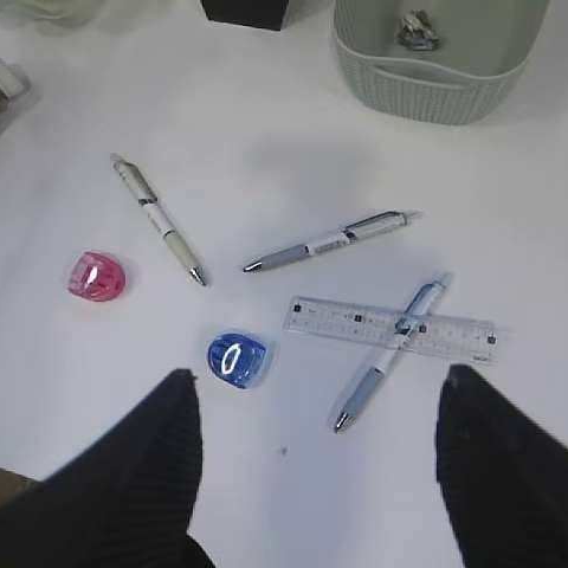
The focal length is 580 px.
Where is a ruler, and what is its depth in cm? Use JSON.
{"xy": [391, 323], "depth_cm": 44.7}
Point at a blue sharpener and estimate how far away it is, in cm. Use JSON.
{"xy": [238, 360], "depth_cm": 43.5}
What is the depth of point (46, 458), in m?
0.448
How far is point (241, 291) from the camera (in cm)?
47.1
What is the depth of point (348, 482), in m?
0.421
